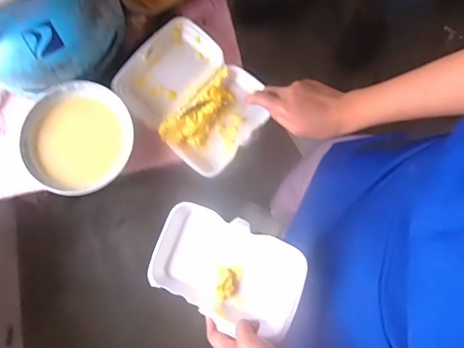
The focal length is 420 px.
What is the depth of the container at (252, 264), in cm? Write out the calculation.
Opposite edges: (157, 239), (297, 309)
Physical size ≈ 18.8 cm
Size in pixels = √((297 - 157)² + (309 - 239)²) = 157 px
Depth = focal length · physical size / size in pixels = 420 · 18.8 / 157 = 50.3 cm
